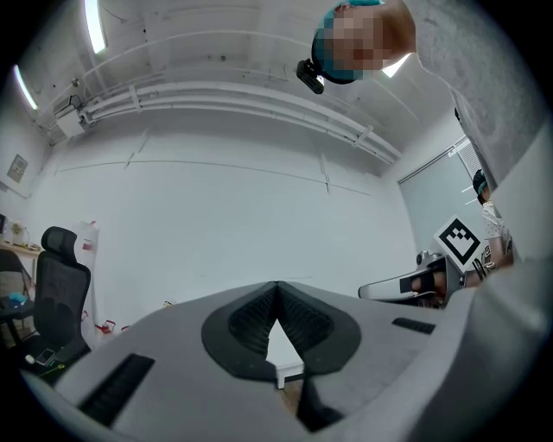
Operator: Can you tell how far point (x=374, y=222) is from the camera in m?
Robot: 1.60
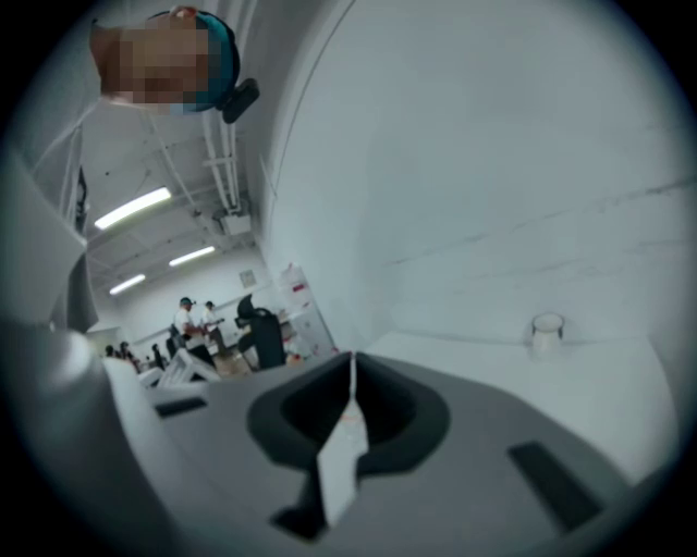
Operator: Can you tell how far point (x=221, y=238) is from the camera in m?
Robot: 4.05
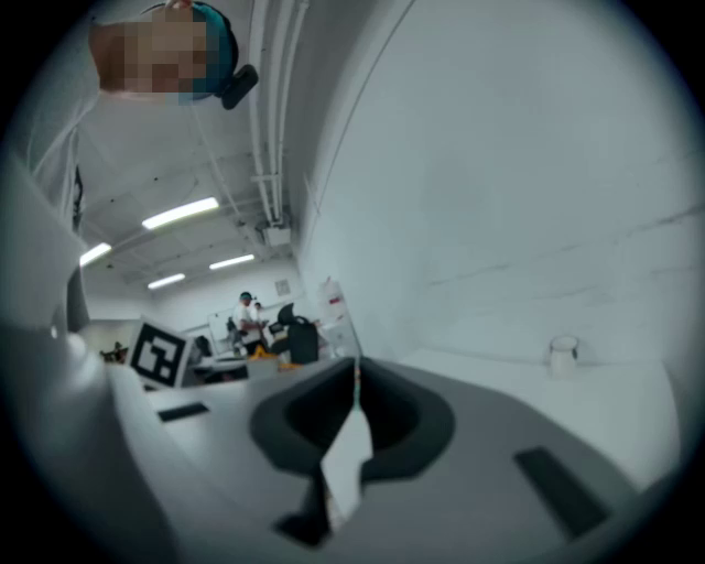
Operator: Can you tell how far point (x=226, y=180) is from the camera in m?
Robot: 2.32
